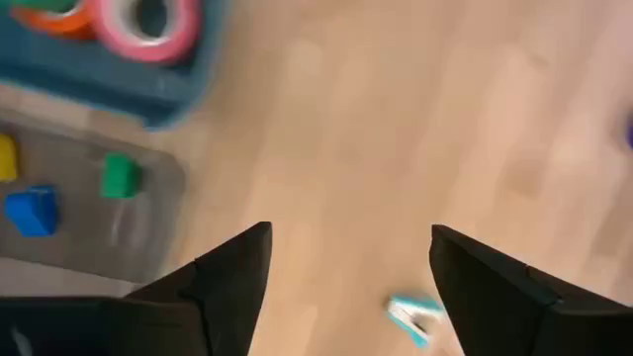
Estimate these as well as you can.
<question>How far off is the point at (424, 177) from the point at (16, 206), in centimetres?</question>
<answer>33.5 centimetres</answer>
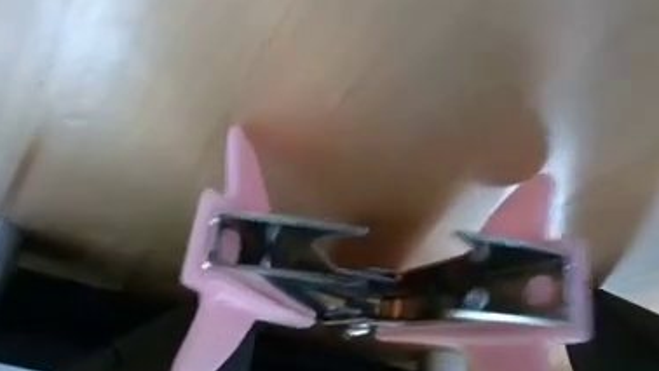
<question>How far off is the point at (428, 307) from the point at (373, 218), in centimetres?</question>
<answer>1.6 centimetres</answer>
